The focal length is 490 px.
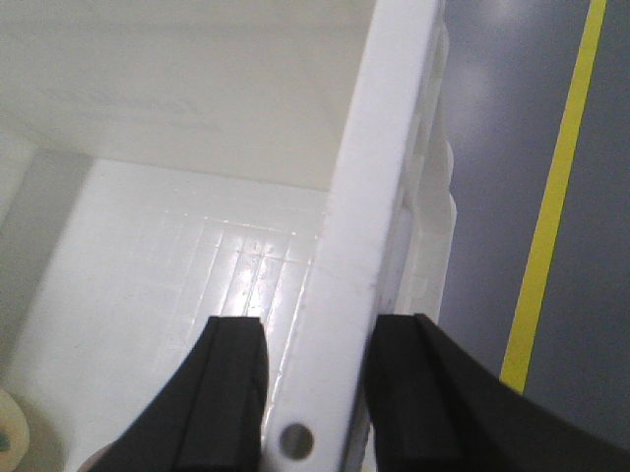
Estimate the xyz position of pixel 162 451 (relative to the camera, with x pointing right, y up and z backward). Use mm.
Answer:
(-22, -33, -70)

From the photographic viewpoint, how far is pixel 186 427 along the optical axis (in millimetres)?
75

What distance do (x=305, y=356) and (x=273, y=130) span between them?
0.20m

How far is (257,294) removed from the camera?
0.34 metres

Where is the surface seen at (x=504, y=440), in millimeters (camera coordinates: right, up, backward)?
(26, -30, -67)

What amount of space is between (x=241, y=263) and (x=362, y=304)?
255mm

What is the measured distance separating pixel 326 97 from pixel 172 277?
18.7 cm

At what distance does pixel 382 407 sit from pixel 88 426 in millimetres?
321

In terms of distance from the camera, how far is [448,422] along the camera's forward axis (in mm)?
78

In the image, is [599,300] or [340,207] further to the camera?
[599,300]

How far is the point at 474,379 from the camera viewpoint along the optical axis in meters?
0.08

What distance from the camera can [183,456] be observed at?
0.226ft

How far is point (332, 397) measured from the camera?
92 millimetres

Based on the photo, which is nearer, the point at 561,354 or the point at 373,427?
the point at 373,427

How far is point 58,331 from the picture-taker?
36.7cm

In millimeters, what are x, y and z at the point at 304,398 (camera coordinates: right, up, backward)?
(-2, -34, -92)

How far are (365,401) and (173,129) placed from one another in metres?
0.25

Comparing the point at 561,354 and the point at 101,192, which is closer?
the point at 101,192

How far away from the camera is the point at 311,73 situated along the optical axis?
229mm

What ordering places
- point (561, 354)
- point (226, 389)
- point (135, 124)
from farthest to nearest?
point (561, 354), point (135, 124), point (226, 389)

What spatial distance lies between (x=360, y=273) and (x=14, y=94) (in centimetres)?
33.8

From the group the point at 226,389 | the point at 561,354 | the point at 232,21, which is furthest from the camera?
the point at 561,354

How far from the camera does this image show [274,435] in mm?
89
